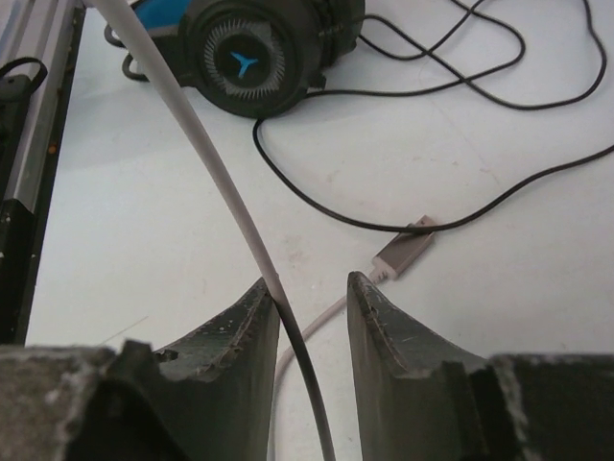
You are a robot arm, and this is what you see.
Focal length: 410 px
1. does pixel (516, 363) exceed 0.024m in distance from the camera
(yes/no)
Yes
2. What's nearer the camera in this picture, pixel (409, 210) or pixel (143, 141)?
Pixel (409, 210)
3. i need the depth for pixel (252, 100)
0.30m
